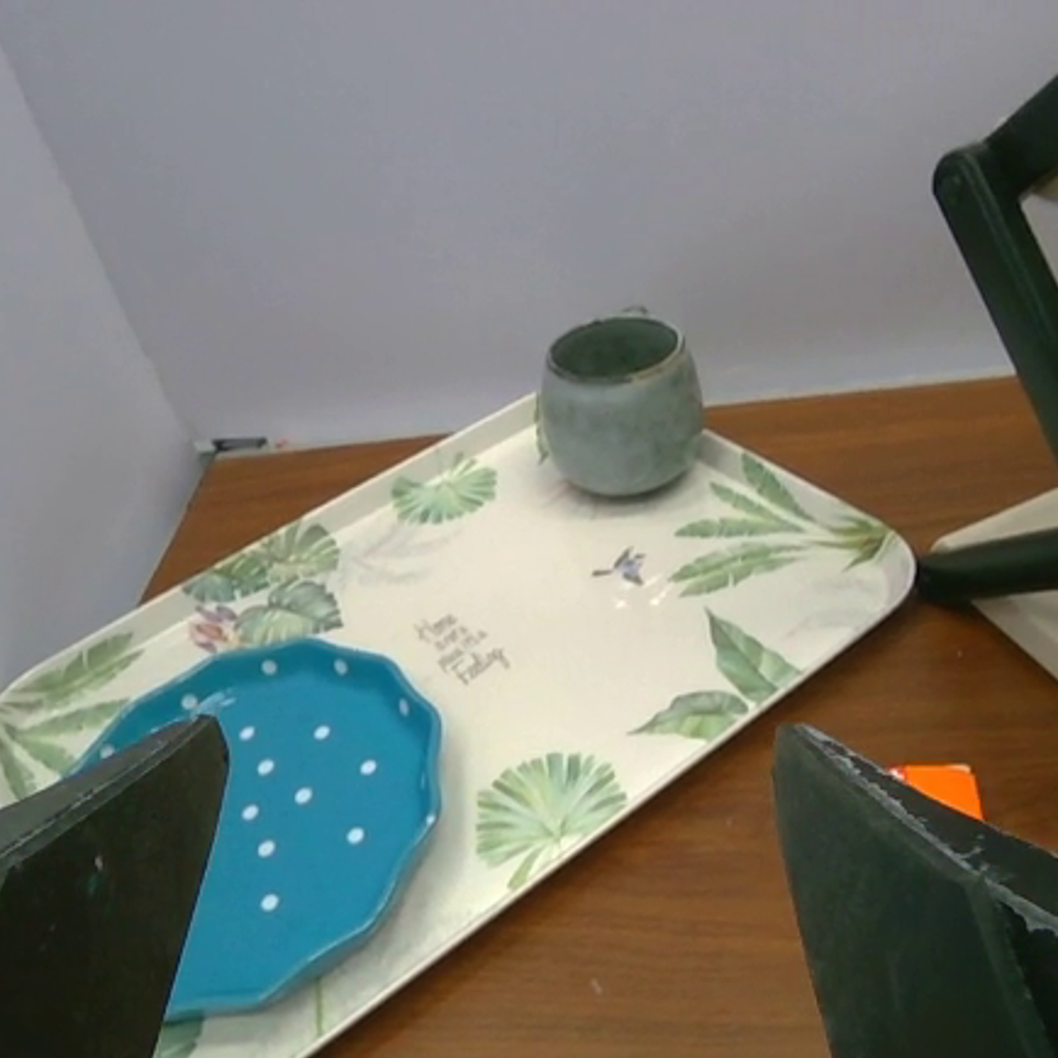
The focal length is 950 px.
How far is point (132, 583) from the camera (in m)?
0.659
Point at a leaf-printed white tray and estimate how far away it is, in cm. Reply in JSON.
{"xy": [588, 639], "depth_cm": 49.8}
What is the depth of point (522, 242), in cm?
61.8
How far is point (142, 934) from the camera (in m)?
0.118
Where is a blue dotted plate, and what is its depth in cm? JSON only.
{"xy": [332, 737], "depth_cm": 46.2}
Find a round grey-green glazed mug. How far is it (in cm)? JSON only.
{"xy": [620, 408], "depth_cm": 52.3}
